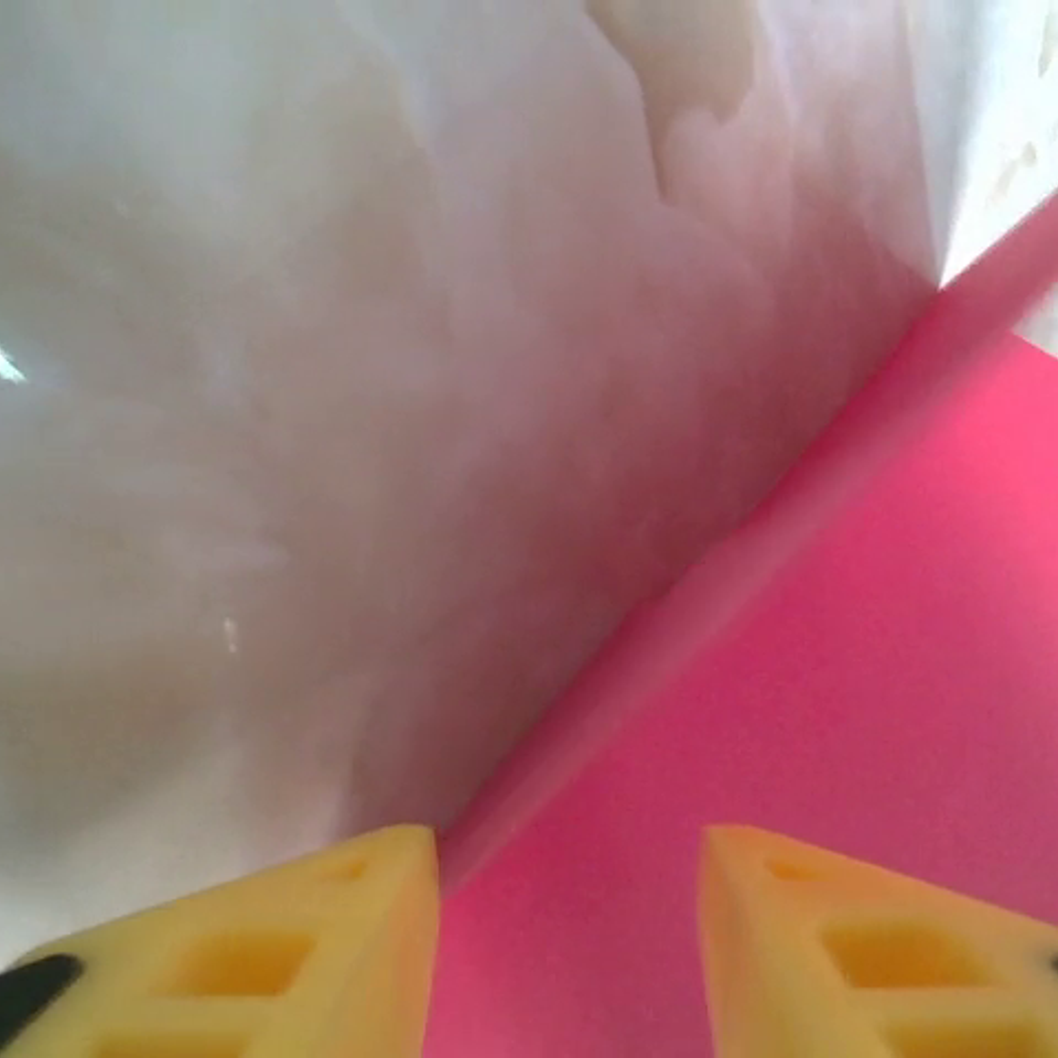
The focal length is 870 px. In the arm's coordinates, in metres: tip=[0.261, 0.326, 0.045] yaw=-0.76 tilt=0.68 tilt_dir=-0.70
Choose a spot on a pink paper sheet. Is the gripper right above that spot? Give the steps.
Pink paper sheet: at (836, 715)
Where the gripper would land: (391, 701)
Error right in the image: about 0.063 m
Error up in the image: about -0.013 m
Image right, in the arm's axes = (cos(yaw), sin(yaw)) = (cos(-0.76), sin(-0.76)) = (0.725, -0.689)
Image up, in the arm's axes = (-sin(yaw), cos(yaw)) = (0.689, 0.725)
Move = error right * image right + error up * image up = 0.063 * (0.725, -0.689) + (-0.013) * (0.689, 0.725) = (0.037, -0.053) m
Target = tip + move = (0.261, 0.326) + (0.037, -0.053) = (0.298, 0.273) m
Length of the move = sqrt(0.037^2 + (-0.053)^2) = 0.065 m
Lined up (within 0.02 m)? 0.065 >= 0.02, so no
